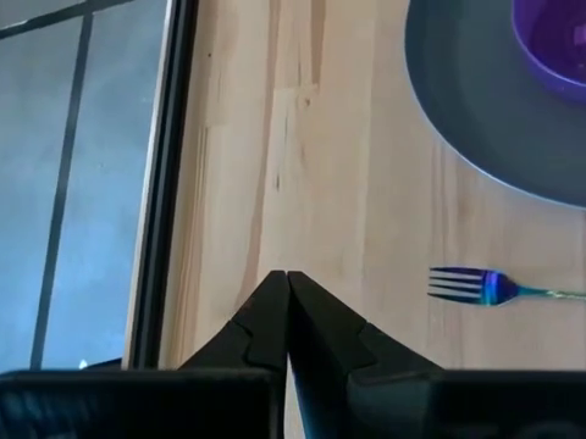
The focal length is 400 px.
the point at (x=515, y=338) depth value = 0.267 meters.
farther item, the point at (x=325, y=116) vs the point at (x=480, y=188) = The point at (x=325, y=116).
depth of the point at (x=93, y=193) = 1.580 meters.
measured depth of the point at (x=248, y=306) = 0.081 meters.
camera-to-point at (x=128, y=40) distance = 1.669 meters.
